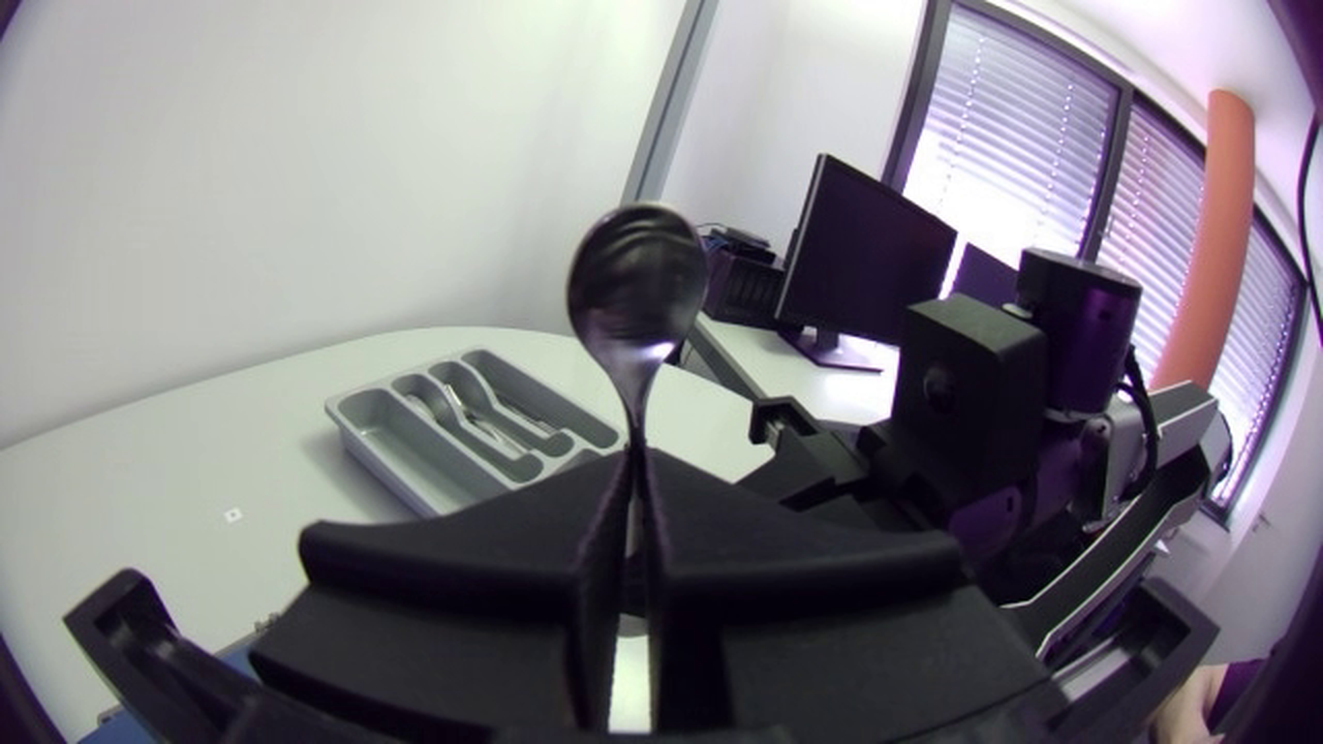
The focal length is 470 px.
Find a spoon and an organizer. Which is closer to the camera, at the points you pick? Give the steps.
Spoon: pixel (635, 290), depth ≈ 9.6 cm
Organizer: pixel (466, 395), depth ≈ 61.1 cm
Compare the depths: 9.6 < 61.1
Answer: spoon
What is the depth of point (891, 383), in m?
1.332
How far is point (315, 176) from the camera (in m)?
0.517
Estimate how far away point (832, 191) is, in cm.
108.1
